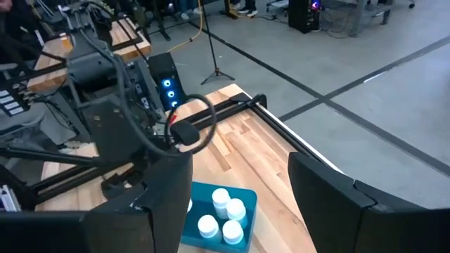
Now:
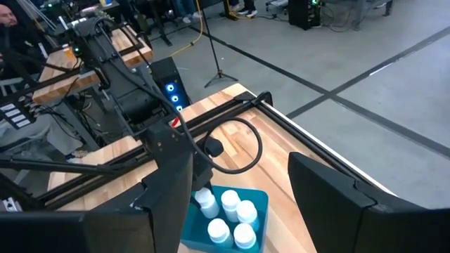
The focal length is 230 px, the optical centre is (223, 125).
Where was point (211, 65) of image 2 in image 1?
[209, 62]
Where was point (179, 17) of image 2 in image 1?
[179, 12]
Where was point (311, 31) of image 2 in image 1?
[310, 34]
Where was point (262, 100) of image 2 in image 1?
[257, 102]
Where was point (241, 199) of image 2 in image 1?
[231, 198]
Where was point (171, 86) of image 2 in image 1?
[168, 82]
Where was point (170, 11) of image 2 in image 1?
[170, 5]
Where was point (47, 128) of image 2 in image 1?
[41, 117]
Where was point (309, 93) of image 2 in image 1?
[304, 96]
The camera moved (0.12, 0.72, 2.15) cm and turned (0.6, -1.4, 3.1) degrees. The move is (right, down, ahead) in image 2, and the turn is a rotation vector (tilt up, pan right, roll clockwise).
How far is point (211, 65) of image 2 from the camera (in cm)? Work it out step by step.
Same point in image 1: (209, 62)
Lens distortion: small
Corrected for the turn = (209, 62) rotated by (-0.6, 1.4, -3.1) degrees = (211, 65)
Parallax in x = 211 - 211 = 0 px, too small to triangulate
Depth by eye ~ 322.3 cm
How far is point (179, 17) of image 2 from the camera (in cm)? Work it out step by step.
Same point in image 1: (179, 12)
Lens distortion: small
Corrected for the turn = (179, 12) rotated by (-0.6, 1.4, -3.1) degrees = (179, 18)
Parallax in y = 18 - 17 = 1 px, too small to triangulate
Depth by eye ~ 486.3 cm
